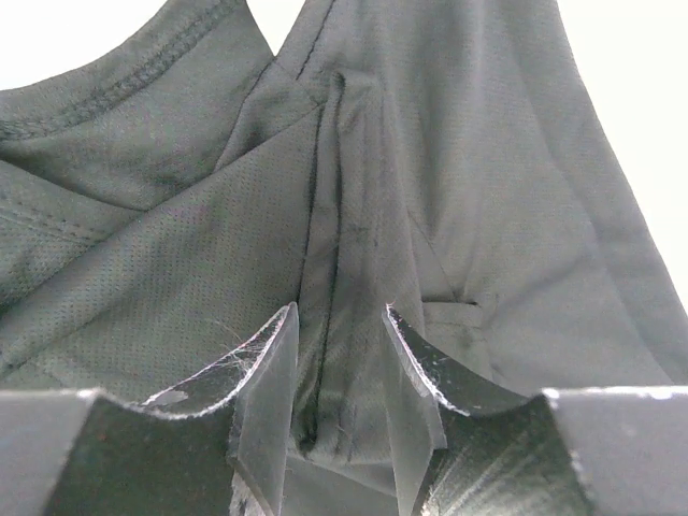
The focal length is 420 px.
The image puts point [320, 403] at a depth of 6.3 in.
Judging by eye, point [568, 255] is 8.1 in from the camera.
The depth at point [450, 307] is 7.3 in.
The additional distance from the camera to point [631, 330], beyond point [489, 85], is 2.5 in.
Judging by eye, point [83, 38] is 4.7 in from the camera.
